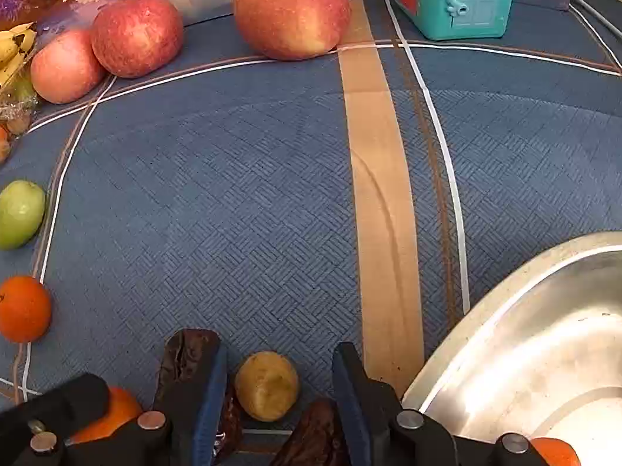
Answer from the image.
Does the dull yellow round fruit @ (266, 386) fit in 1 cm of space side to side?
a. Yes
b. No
b.
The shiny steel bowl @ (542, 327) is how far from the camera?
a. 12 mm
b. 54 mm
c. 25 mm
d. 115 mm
d.
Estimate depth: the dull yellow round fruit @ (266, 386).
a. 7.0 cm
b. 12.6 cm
b.
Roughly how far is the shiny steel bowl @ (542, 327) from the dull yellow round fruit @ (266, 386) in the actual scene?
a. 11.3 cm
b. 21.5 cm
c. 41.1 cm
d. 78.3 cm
a.
